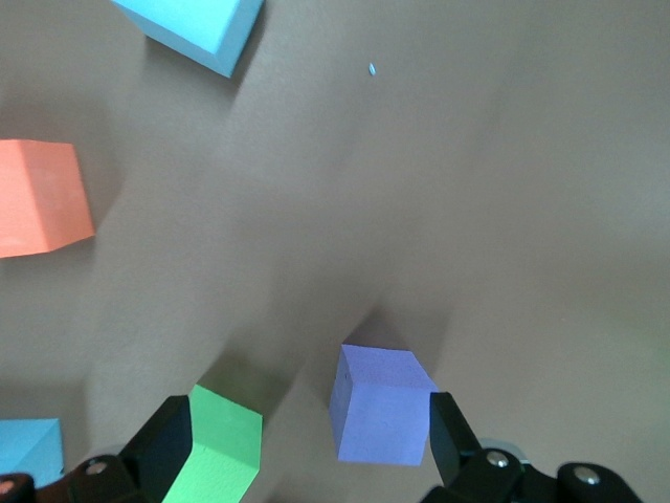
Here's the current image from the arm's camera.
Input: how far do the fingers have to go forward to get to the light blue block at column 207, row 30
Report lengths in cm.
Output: About 6.7 cm, forward only.
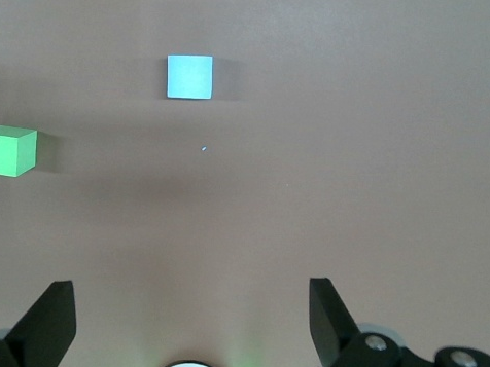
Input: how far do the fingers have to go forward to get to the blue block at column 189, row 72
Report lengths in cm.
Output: About 40.2 cm, forward only.
